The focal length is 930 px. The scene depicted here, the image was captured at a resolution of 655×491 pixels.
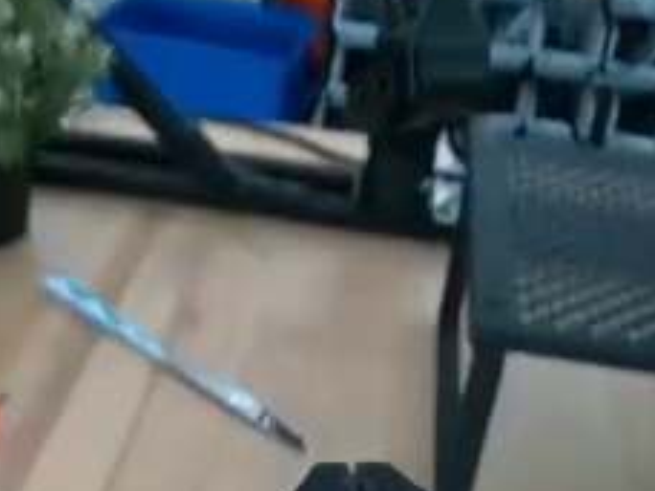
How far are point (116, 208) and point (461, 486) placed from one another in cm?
39.2

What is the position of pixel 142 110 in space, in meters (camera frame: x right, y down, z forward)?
(-0.142, -0.101, 0.711)

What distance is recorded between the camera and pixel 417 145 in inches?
28.20

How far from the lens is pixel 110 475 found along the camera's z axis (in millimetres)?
485

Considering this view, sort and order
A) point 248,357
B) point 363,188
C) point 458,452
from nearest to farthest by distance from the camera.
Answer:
point 458,452
point 248,357
point 363,188

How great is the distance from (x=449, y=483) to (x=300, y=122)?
208.3 cm

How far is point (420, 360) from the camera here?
0.61 m

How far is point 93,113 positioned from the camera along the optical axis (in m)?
0.83

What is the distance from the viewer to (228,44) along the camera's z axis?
8.274ft

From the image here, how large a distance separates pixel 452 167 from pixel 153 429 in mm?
336

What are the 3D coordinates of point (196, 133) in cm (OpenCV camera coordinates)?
(-10.4, -8.6, 73.3)

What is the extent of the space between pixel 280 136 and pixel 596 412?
412 millimetres

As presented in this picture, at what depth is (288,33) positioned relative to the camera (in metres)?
2.50

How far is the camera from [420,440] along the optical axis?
542 mm

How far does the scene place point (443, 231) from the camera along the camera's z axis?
29.17 inches

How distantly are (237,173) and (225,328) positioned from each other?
0.557 feet

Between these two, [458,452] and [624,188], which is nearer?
[458,452]

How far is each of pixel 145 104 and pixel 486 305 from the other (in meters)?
0.38

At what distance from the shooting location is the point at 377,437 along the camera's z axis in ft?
1.77

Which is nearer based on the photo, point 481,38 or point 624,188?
point 624,188

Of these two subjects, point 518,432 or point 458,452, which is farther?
point 518,432

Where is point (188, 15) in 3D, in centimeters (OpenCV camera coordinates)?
(-37.3, -60.0, 250.3)

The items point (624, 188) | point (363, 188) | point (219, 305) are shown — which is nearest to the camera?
point (624, 188)
